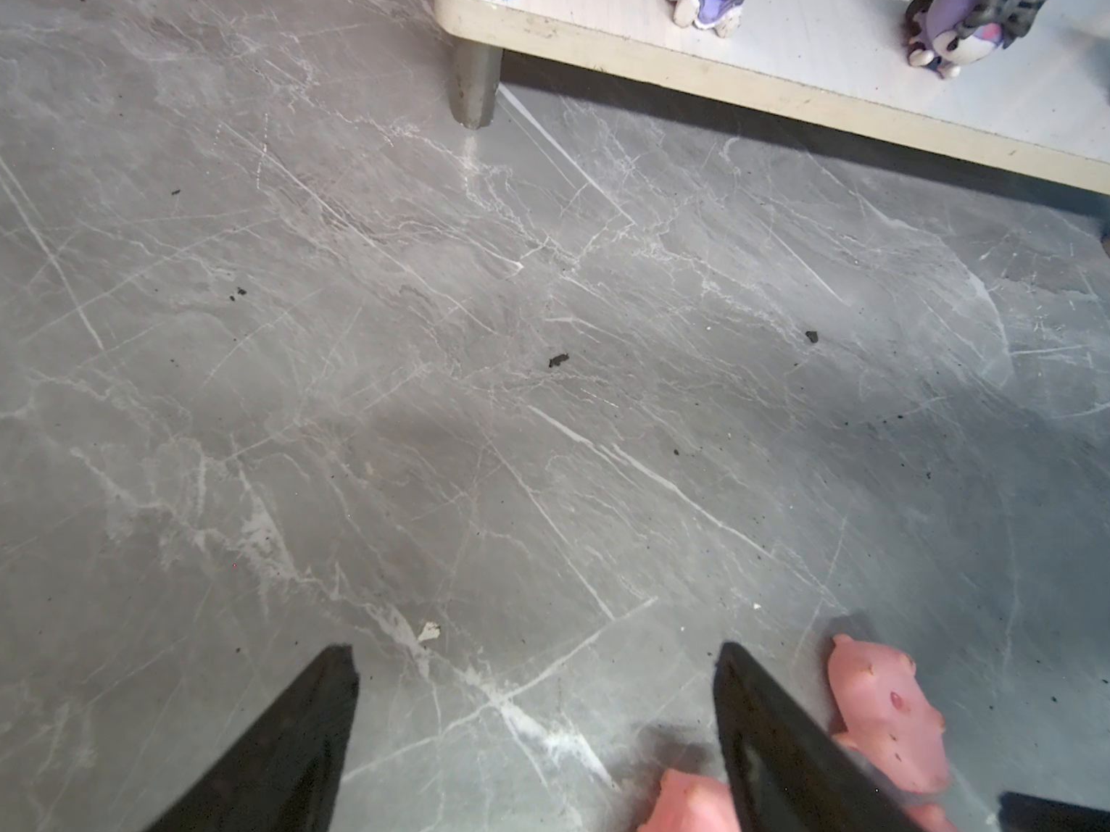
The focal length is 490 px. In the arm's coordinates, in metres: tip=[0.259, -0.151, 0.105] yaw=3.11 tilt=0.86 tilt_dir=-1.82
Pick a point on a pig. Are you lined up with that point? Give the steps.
Pig: pixel (889, 713)
Going straight down, the gripper lands at: (468, 637)
Gap right in the picture ≈ 0.155 m
Gap up in the picture ≈ -0.026 m
Picture right, in the arm's axes = (cos(yaw), sin(yaw)) = (cos(3.11), sin(3.11)) = (-1.000, 0.032)
Picture up, in the arm's axes = (-sin(yaw), cos(yaw)) = (-0.032, -1.000)
Move = gap right × picture right + gap up × picture up = 0.155 × (-1.000, 0.032) + (-0.026) × (-0.032, -1.000) = (-0.154, 0.031) m
New position = tip + move = (0.259, -0.151) + (-0.154, 0.031) = (0.105, -0.120) m
Distance to move = √((-0.154)² + 0.031²) = 0.157 m
Lined up (within 0.02 m)? 0.157 ≥ 0.02, so no
